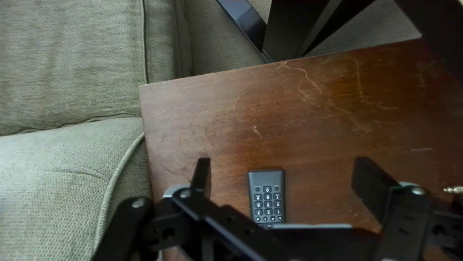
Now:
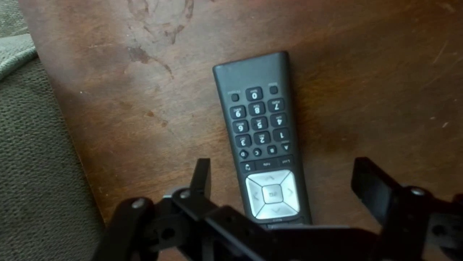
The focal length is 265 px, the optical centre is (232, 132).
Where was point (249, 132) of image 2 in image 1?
[262, 207]
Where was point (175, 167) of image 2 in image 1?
hidden
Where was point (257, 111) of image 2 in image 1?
[267, 198]
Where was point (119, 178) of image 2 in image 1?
hidden
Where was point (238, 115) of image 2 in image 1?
[258, 198]
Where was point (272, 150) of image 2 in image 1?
[272, 218]
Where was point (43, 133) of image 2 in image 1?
[141, 192]
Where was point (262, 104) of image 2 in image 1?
[270, 195]
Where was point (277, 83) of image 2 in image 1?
[278, 185]
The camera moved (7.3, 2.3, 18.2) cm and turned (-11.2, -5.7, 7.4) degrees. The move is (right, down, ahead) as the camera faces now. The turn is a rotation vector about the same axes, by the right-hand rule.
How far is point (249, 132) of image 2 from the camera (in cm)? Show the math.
In image 1: (262, 207)
Lens distortion: small
With the camera's turn undone = (262, 207) rotated by (11.2, 5.7, -7.4) degrees = (294, 148)
Shift in x = 294 - 249 = 45 px
Pixels from centre = 294 - 232 = 62 px
Depth = (focal length * move right - pixels from centre * move ahead) / shift = (265 * 7.3 - 62 * 18.2) / 45 = (1934.5 - 1128.4) / 45 = 806.1 / 45 = 17.9 cm
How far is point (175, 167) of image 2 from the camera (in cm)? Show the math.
In image 1: hidden, so can't triangulate
Depth ~ 22.2 cm
